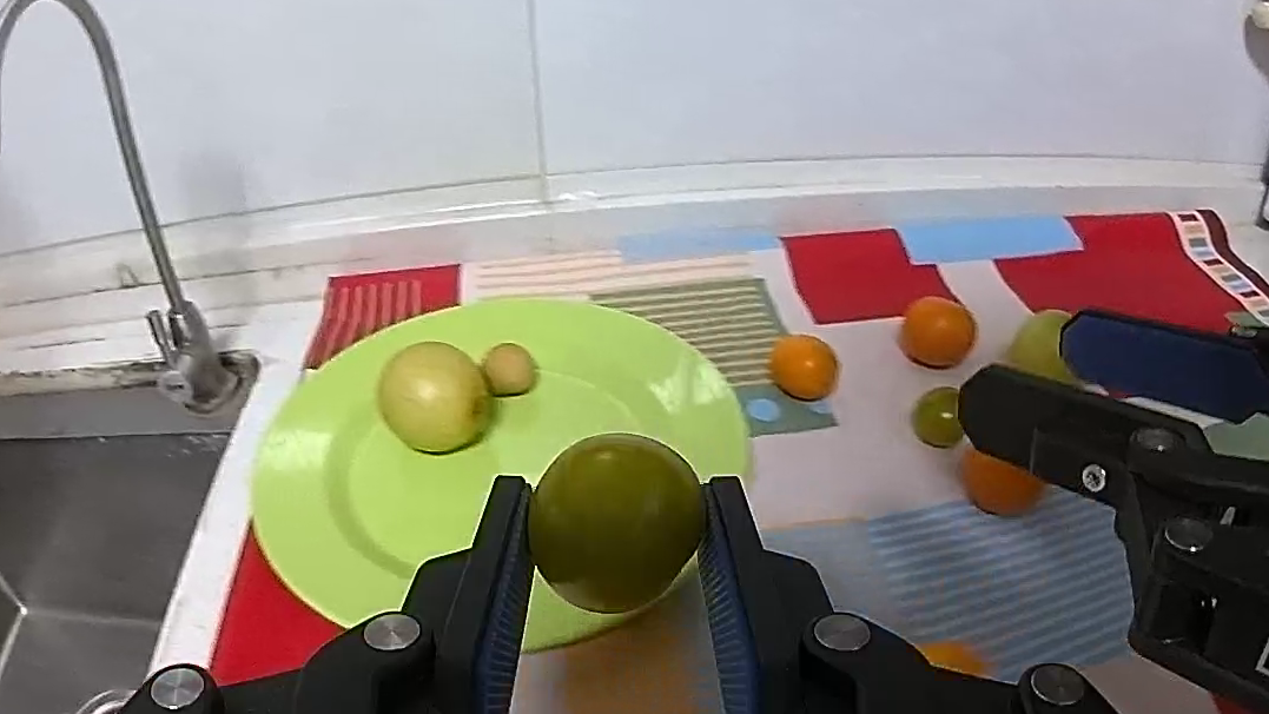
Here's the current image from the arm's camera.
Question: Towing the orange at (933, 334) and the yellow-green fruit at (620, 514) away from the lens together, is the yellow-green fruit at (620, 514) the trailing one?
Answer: yes

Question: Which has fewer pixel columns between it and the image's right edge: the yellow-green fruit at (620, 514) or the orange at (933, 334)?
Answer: the orange

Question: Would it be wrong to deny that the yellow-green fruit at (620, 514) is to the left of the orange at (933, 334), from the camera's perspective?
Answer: yes

